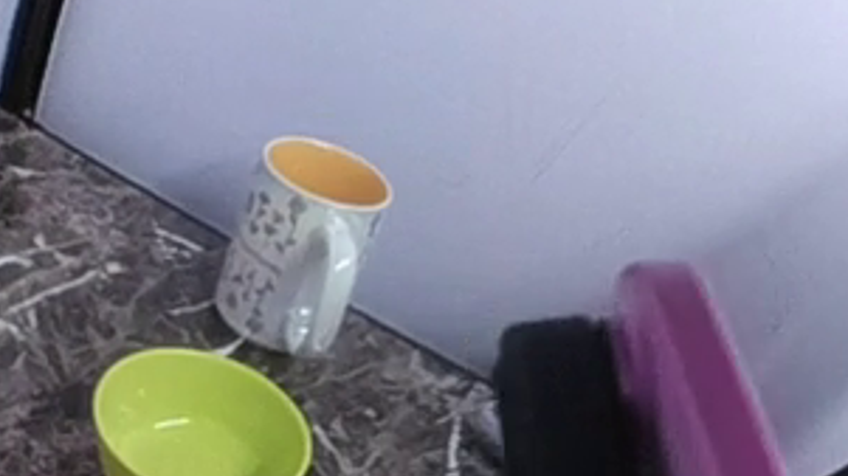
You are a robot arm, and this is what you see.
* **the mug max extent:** 13.9 centimeters
